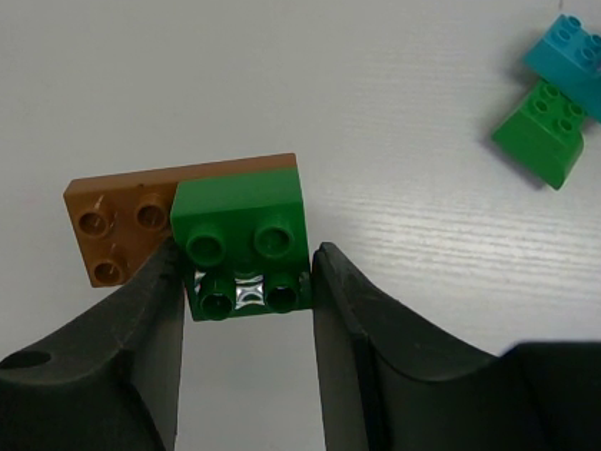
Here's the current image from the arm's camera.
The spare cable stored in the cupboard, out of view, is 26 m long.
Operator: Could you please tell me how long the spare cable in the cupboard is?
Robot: 26 m.
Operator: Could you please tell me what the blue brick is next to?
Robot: A green sloped brick.
Operator: 20 millimeters of clearance, enough for the green wedge near (538,136)?
Robot: no
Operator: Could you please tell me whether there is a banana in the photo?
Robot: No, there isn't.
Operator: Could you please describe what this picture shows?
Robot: A black gripper is positioned around a green toy brick beside a brown one over a pale surface, with a blue brick and another green brick in the upper right corner.
Operator: Compute the norm of the vector from the green wedge near (538,136) to the flat brown brick near (123,226).
Robot: 240 millimeters
